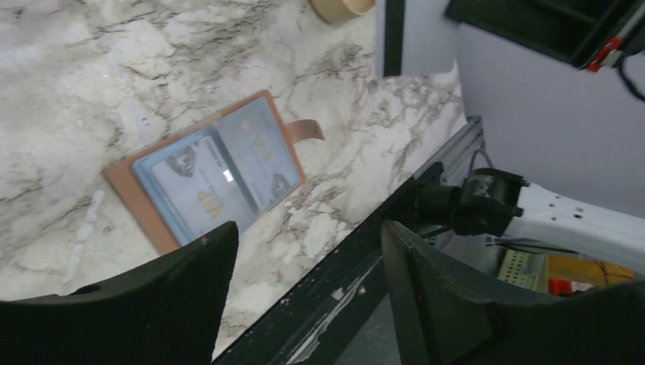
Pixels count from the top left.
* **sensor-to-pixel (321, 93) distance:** 377 mm
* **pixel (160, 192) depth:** 244 mm
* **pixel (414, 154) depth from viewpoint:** 534 mm
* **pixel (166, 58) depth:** 253 mm
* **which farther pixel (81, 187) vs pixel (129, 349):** Pixel (81, 187)
